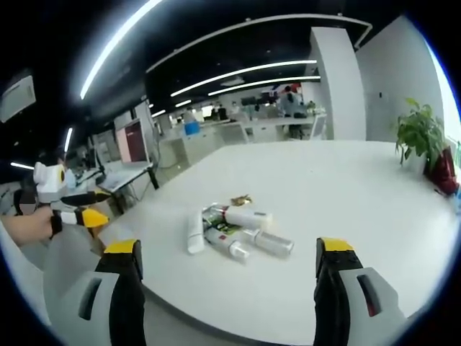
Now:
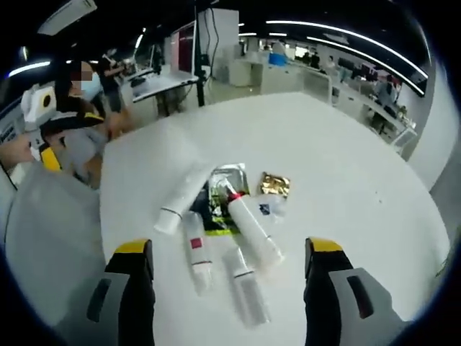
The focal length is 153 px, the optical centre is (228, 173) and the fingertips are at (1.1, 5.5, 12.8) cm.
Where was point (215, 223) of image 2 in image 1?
[223, 231]
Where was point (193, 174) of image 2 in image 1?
[192, 216]
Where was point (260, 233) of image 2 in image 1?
[253, 219]
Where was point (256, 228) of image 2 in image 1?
[249, 217]
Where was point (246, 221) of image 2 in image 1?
[241, 218]
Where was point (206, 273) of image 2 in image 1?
[239, 247]
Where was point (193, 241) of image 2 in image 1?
[220, 237]
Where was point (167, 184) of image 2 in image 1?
[176, 231]
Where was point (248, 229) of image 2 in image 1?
[245, 221]
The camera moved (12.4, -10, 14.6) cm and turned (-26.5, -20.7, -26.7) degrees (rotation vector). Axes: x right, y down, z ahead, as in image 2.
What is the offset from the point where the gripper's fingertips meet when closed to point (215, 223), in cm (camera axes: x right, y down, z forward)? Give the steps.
Match in image 1: (223, 231)
Lens distortion: small
Corrected for the turn = (223, 231) rotated by (26.5, 20.7, 26.7) degrees = (269, 165)
Parallax in y = 165 - 223 = -58 px
Pixels from centre = 165 - 173 = -8 px
Depth = (focal length * move down - pixels from centre * move ahead) / parallax = (153 * (-10) - (-8) * 14.6) / (-58) = (-1530 - (-116.8)) / (-58) = -1413.2 / (-58) = 24.4 cm
Right of the camera: about -2.2 cm
Down from the camera: about 8.3 cm
Offset = (right, down, depth) - fingertips = (-2.2, 8.3, 24.4) - (1.1, 5.5, 12.8) = (-3.3, 2.8, 11.6) cm
Between the fingers? no
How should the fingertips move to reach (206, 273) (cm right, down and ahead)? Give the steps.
Match in image 1: (239, 247)
Lens distortion: too large to triangulate
Depth: about 17.3 cm
Right of the camera: about -2.9 cm
Down from the camera: about 13.5 cm
Offset = (right, down, depth) - fingertips = (-2.9, 13.5, 17.3) - (1.1, 5.5, 12.8) = (-4.0, 8.0, 4.5) cm
Between the fingers? no
